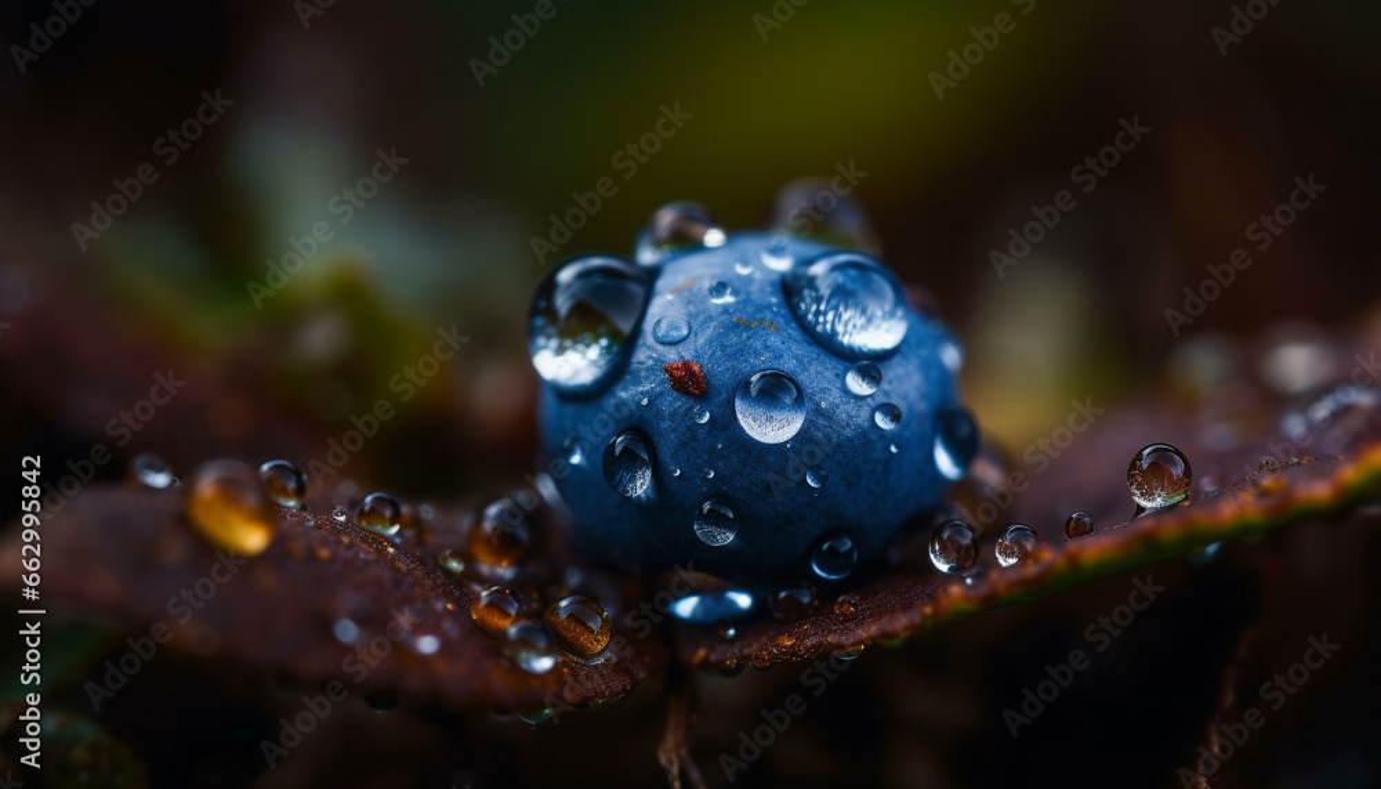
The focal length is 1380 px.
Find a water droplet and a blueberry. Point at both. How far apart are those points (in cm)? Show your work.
Water droplet: at (584, 322), depth ~ 4.2 cm
Blueberry: at (745, 402), depth ~ 4.0 cm
Gap in the image plane ~ 0.5 cm
Depth gap = 4.2 - 4.0 = 0.2 cm
Total distance = sqrt(gap in the image plane**2 + depth gap**2) = sqrt(0.5**2 + 0.2**2) = 0.5 cm
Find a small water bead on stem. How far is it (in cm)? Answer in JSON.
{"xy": [231, 507], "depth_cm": 3.5}
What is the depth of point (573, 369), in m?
0.04
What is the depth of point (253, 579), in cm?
3.4
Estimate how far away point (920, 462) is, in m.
0.04
